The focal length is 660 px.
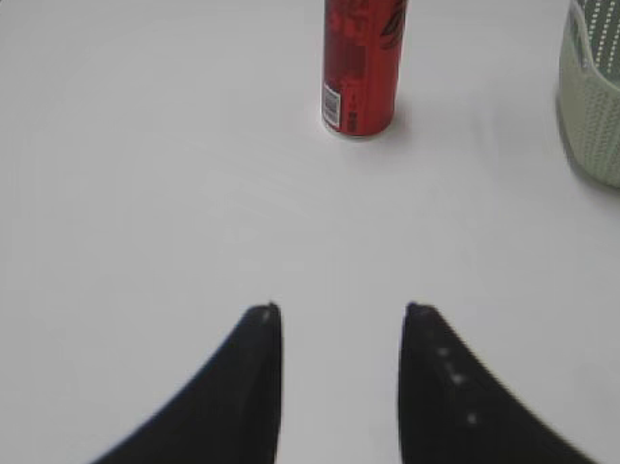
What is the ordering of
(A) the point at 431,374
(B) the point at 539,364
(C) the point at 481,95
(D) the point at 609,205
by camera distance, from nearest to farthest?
(A) the point at 431,374 → (B) the point at 539,364 → (D) the point at 609,205 → (C) the point at 481,95

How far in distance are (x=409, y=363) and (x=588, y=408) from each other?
289mm

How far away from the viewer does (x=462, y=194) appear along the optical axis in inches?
17.53

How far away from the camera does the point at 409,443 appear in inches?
4.35

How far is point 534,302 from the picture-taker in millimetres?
393

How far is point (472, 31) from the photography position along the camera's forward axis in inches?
21.94

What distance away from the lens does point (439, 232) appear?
0.427m

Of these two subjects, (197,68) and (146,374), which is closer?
(146,374)

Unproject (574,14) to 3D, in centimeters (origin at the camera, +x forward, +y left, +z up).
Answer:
(44.2, -18.1, 14.9)

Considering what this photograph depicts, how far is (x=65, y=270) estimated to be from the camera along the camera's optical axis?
416mm

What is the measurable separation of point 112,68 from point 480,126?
298 mm

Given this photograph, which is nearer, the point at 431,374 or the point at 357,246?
the point at 431,374

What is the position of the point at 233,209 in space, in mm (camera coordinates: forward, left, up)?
(443, 51, 15)

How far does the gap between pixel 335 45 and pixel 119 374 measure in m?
0.238

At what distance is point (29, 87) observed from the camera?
528mm

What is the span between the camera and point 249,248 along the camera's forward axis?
42.2cm

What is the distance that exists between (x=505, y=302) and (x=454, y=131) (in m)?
0.147

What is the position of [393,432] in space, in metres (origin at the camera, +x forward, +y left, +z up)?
(0.349, -0.043, -0.102)

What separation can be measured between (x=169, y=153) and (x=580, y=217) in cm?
28.5

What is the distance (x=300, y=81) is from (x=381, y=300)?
0.212 m

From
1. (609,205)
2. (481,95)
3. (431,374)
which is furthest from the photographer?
(481,95)

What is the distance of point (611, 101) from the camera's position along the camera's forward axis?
1.247 ft

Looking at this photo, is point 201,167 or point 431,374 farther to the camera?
point 201,167
